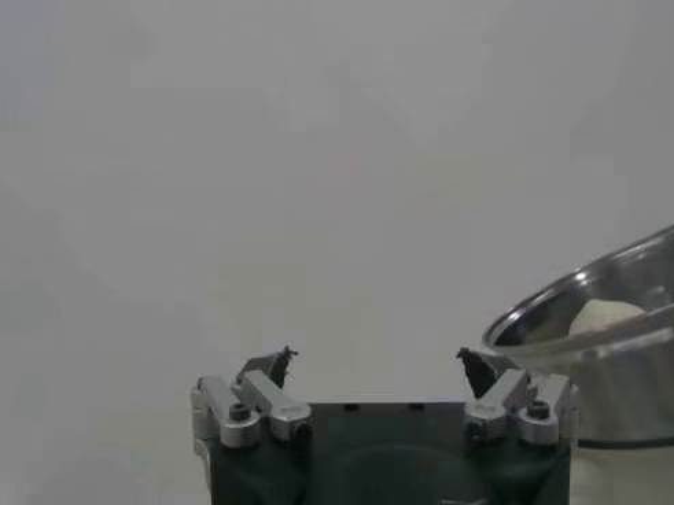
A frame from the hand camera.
Where along the depth axis is the point at x=404, y=294, counting from the camera? I need it in metres.
Answer:
0.655 metres
Is the point at x=662, y=432 nearer the camera than the point at x=240, y=313, or is it the reverse?
Answer:
the point at x=662, y=432
Which is further into the scene, the point at x=48, y=360 or the point at x=504, y=103?
Answer:
the point at x=504, y=103
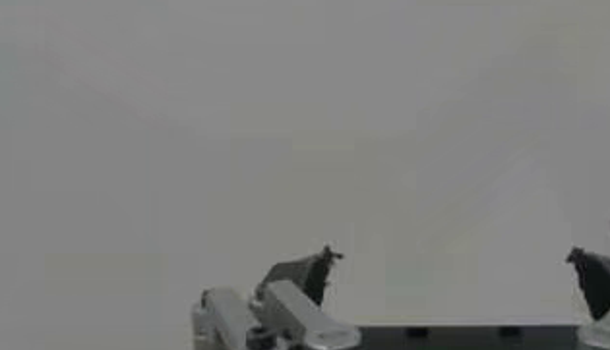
Where along the depth axis is the point at x=494, y=8, counting from the camera? I need it in metres.
Answer:
0.640 metres
